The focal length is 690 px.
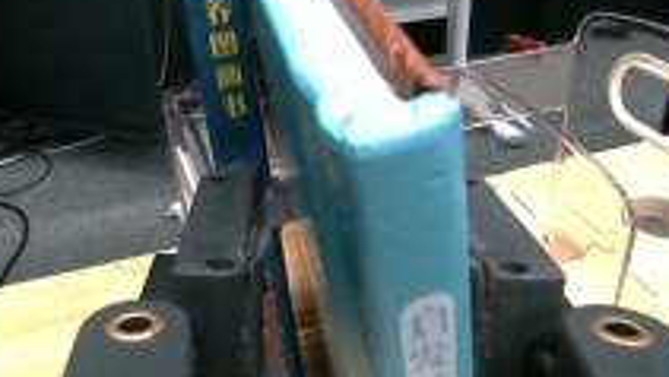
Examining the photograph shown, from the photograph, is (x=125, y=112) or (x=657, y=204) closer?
(x=657, y=204)

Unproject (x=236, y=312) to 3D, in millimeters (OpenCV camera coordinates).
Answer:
(-11, 14, 76)

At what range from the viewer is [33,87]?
172.6 cm

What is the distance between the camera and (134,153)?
1847mm

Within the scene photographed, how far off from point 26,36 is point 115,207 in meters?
0.48

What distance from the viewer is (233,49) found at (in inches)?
4.22

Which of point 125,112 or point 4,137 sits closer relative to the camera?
point 125,112

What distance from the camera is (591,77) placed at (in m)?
0.40

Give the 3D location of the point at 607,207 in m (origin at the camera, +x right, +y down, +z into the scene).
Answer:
(0.126, 0.009, 0.334)

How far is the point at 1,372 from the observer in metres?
0.36

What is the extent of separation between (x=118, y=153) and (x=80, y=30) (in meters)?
0.40

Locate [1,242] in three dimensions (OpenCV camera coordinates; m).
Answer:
(-0.767, 0.124, 1.520)

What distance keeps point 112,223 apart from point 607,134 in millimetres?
1365

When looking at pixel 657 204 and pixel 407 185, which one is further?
pixel 657 204

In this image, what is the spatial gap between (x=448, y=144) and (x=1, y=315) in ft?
1.32

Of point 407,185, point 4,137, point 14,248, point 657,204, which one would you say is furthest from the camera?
point 4,137

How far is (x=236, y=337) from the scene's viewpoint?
7.6cm

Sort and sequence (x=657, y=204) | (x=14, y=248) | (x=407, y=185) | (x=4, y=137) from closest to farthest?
(x=407, y=185) < (x=657, y=204) < (x=14, y=248) < (x=4, y=137)

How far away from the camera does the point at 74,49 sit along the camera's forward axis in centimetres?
160.3

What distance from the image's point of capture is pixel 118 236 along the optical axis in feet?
5.05

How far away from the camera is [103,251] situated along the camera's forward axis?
1.49 m

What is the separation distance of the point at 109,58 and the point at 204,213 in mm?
1609

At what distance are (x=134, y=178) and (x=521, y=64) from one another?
1487 mm
